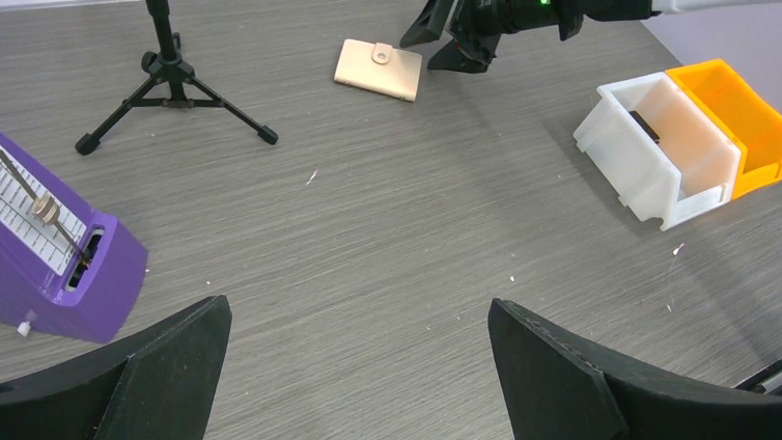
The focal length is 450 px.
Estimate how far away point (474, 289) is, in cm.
46.0
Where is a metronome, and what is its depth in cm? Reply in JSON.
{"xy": [40, 256], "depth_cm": 29.7}
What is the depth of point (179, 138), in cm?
48.4
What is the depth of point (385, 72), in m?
0.570
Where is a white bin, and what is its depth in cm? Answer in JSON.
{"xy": [669, 176], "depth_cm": 48.8}
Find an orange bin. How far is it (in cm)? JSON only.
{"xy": [749, 121], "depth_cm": 59.9}
